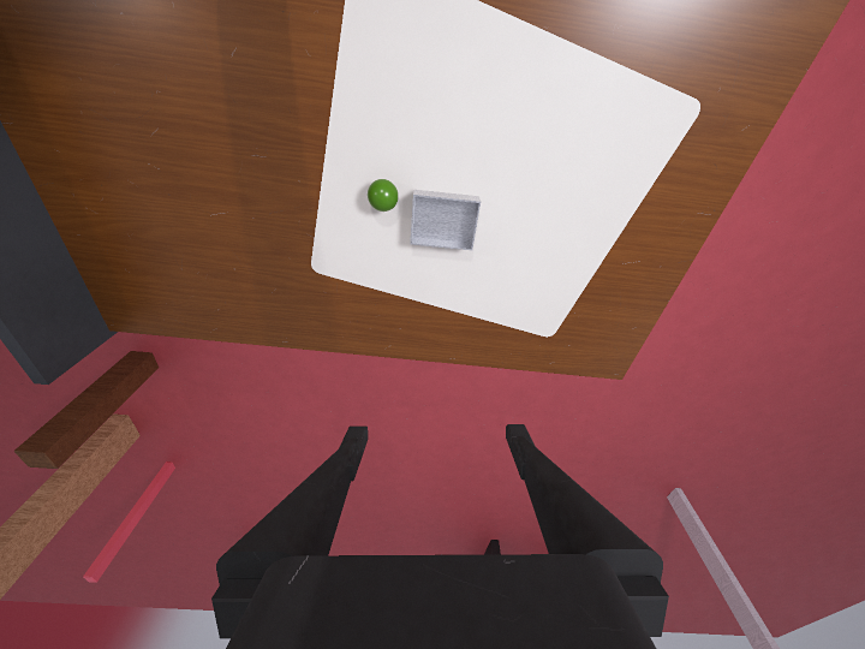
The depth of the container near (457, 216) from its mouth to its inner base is 25 mm.
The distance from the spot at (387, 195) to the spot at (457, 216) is 103 mm.
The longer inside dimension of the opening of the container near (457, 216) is 83 mm.
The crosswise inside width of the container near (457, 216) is 62 mm.
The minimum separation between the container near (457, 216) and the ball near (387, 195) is 19 mm.
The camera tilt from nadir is 35 degrees.
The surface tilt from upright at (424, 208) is 90 degrees.
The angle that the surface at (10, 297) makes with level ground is 90 degrees.
